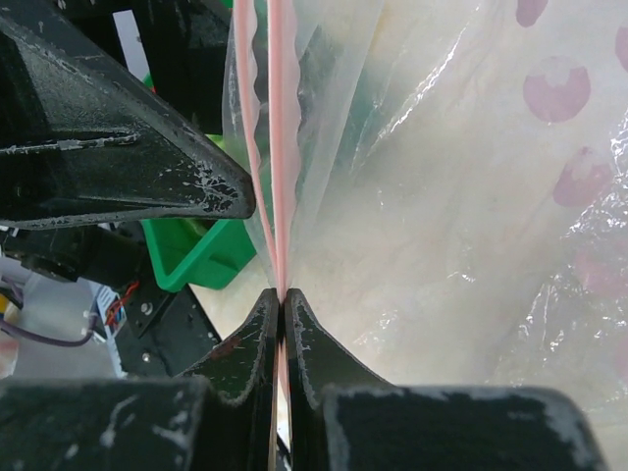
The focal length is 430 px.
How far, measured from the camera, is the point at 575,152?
25.6cm

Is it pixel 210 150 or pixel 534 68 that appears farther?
pixel 534 68

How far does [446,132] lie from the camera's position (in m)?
0.32

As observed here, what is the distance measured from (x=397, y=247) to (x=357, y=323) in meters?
0.06

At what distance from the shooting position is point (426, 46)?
0.36 metres

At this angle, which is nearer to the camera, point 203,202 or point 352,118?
point 203,202

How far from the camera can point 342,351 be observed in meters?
0.09

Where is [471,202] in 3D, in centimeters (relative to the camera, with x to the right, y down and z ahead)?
(10.3, -2.2, 28.4)

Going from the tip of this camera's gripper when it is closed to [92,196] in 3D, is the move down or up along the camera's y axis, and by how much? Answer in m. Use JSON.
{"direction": "up", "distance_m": 0.033}

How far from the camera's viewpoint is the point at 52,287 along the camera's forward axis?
65.5 centimetres

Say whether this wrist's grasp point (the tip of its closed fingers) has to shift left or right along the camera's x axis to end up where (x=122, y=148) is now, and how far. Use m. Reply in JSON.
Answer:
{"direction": "left", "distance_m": 0.042}

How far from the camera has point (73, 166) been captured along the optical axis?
0.12 metres

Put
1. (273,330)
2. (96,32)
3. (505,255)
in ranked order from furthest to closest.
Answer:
(505,255) > (96,32) > (273,330)

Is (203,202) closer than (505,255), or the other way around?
(203,202)

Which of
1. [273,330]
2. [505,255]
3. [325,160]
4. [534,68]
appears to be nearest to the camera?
[273,330]

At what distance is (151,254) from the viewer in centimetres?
39.1

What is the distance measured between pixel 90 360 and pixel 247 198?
0.49 meters

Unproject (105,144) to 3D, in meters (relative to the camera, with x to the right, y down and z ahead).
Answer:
(-0.058, -0.025, 0.115)

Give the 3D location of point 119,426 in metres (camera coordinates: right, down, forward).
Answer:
(-0.014, 0.014, 0.030)

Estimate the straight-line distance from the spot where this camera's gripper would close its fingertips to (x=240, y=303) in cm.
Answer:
24.4

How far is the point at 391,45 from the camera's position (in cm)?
39.1

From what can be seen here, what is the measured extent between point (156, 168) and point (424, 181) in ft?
0.77

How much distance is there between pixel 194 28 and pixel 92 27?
41 millimetres

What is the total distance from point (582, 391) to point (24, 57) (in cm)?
26.2

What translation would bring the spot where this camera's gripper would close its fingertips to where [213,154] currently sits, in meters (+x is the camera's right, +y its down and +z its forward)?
(-0.016, -0.043, -0.039)

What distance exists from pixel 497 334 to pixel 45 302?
2.201ft

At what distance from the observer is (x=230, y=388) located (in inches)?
2.70
